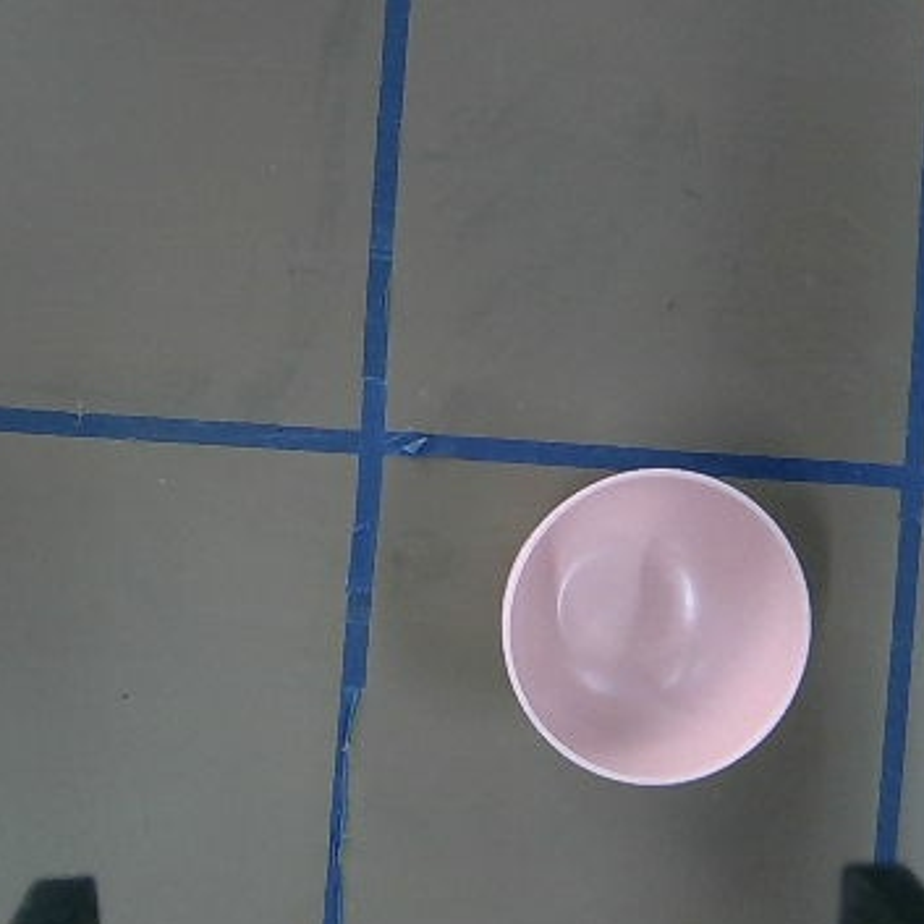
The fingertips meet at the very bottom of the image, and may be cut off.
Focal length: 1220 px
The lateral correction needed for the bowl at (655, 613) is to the right.
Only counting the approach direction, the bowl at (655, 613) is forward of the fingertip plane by 34.6 cm.
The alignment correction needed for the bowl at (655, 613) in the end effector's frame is 10.3 cm right and 4.2 cm down.
